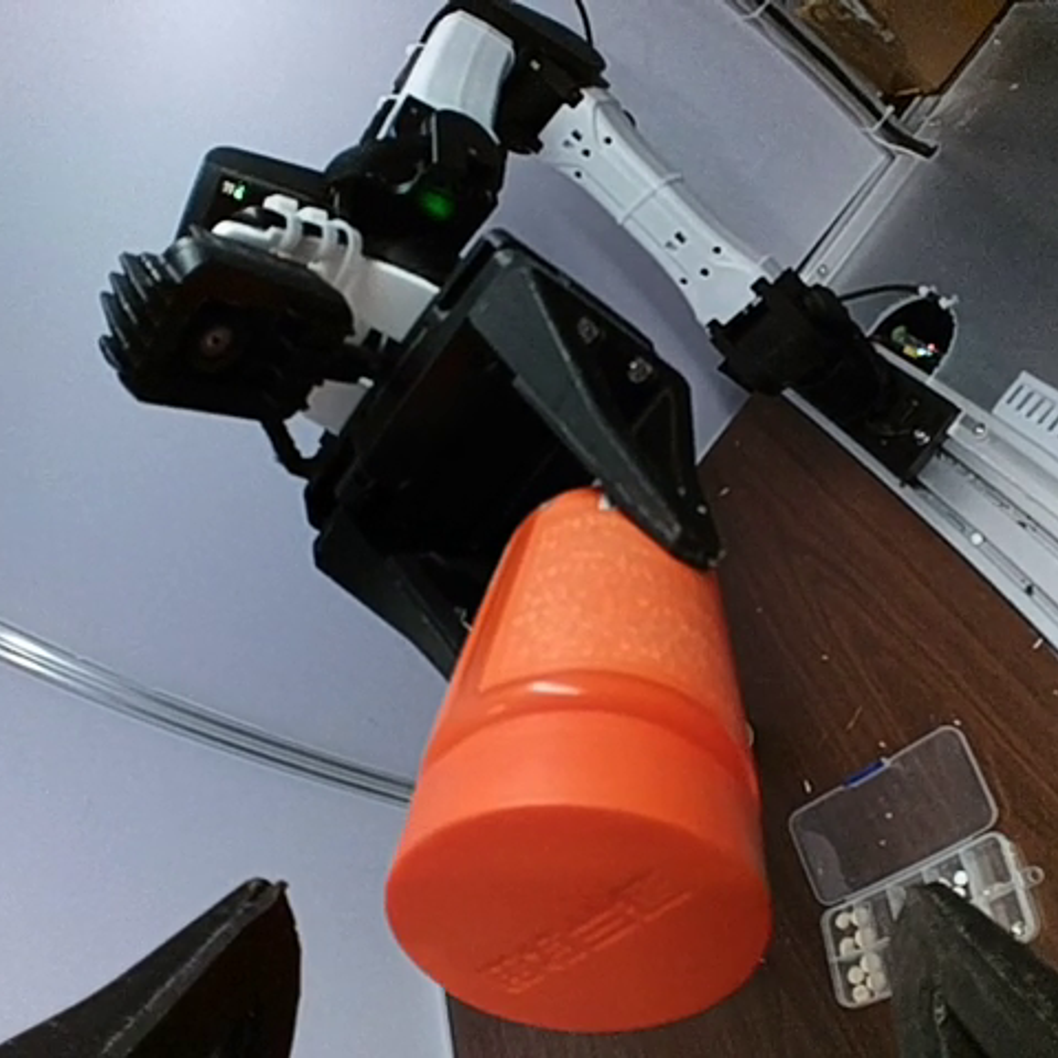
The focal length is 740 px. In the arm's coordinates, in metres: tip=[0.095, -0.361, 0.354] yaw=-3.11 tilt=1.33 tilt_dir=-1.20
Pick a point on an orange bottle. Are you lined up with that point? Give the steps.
Orange bottle: at (576, 882)
Where the gripper would land, going straight down: (595, 936)
Gap right in the image ≈ 0.012 m (as if seen from straight overhead; perspective puts the point's pixel left of the landing spot)
Gap up in the image ≈ 0.003 m
Image right, in the arm's axes = (cos(yaw), sin(yaw)) = (cos(-3.11), sin(-3.11)) = (-1.000, -0.032)
Image up, in the arm's axes = (-sin(yaw), cos(yaw)) = (0.032, -1.000)
Move = gap right * image right + gap up * image up = 0.012 * (-1.000, -0.032) + 0.003 * (0.032, -1.000) = (-0.012, -0.003) m
Goal = tip + move = (0.095, -0.361) + (-0.012, -0.003) = (0.083, -0.364) m
Distance to move = sqrt((-0.012)^2 + (-0.003)^2) = 0.012 m
Lined up (within 0.02 m)? 0.012 < 0.02, so yes
